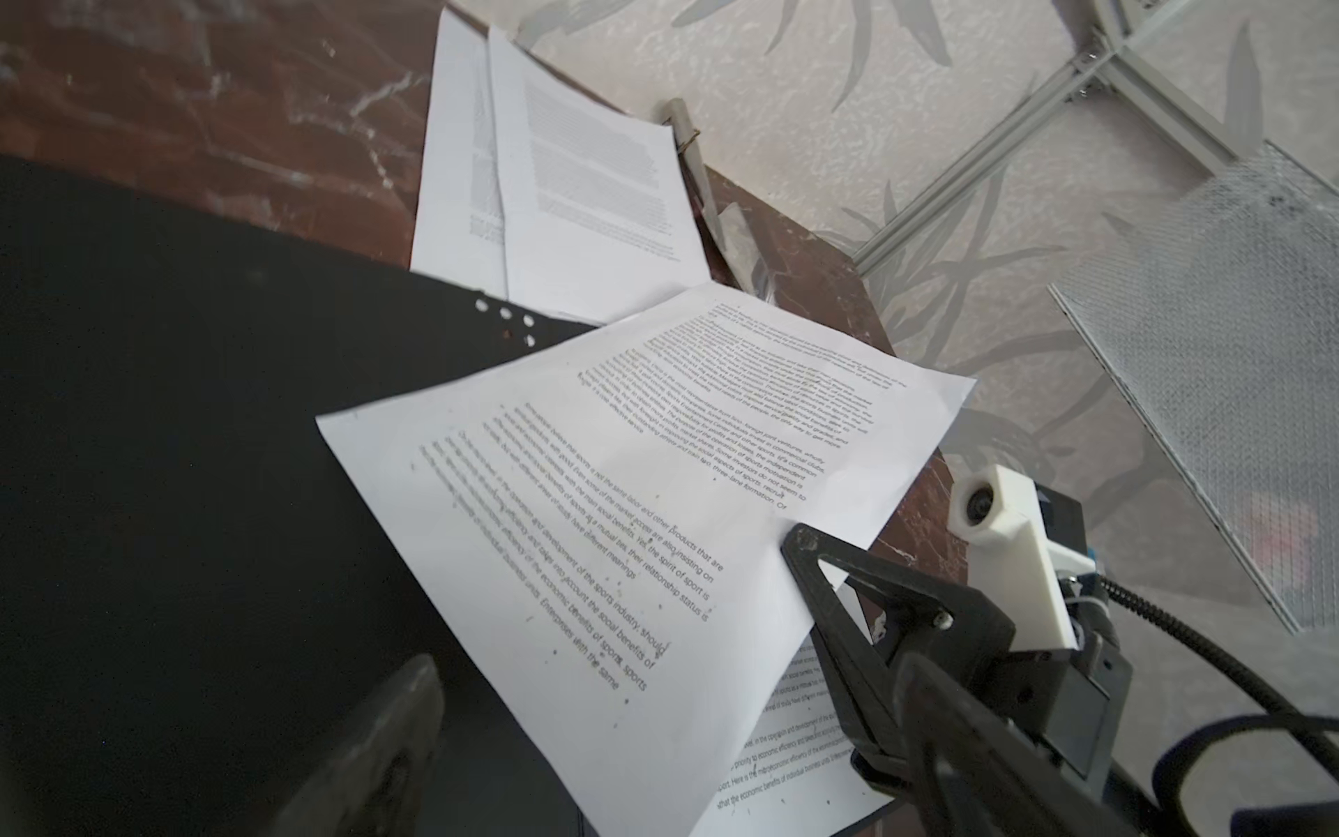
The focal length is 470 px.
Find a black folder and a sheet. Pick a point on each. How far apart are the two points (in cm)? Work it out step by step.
Black folder: at (211, 597), depth ~ 16.4 cm
Sheet: at (588, 489), depth ~ 22.2 cm
Offset in the image plane ~ 12.5 cm
Depth offset = 22.2 - 16.4 = 5.8 cm
Straight-line distance = sqrt(offset in the image plane**2 + depth offset**2) = sqrt(12.5**2 + 5.8**2) = 13.8 cm
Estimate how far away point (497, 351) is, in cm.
28.2
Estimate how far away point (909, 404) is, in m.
0.27
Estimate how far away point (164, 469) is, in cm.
17.2
